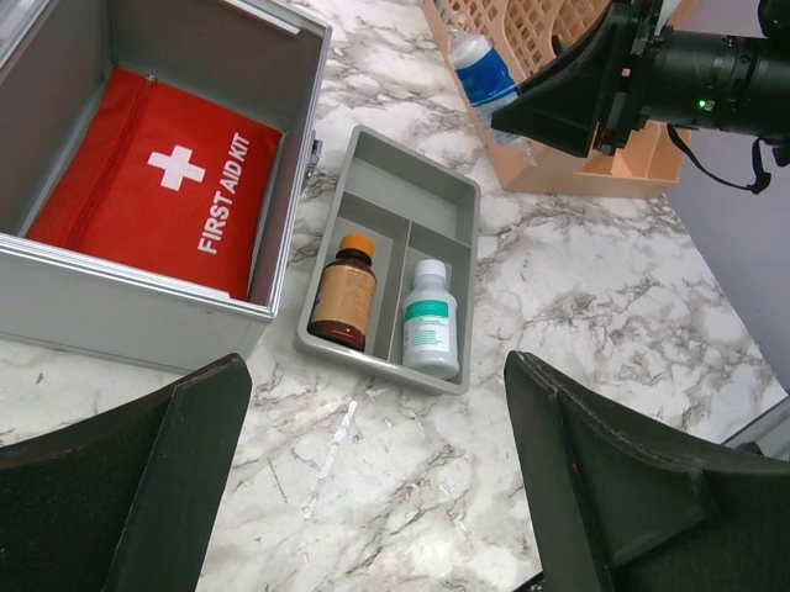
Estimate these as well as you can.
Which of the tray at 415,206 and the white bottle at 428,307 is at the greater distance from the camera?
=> The tray
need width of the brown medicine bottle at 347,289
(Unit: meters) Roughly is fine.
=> 0.04 m
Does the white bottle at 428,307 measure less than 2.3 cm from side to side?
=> No
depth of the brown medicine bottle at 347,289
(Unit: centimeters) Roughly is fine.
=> 36 cm
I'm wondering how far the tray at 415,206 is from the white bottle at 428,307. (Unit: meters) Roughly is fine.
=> 0.14 m
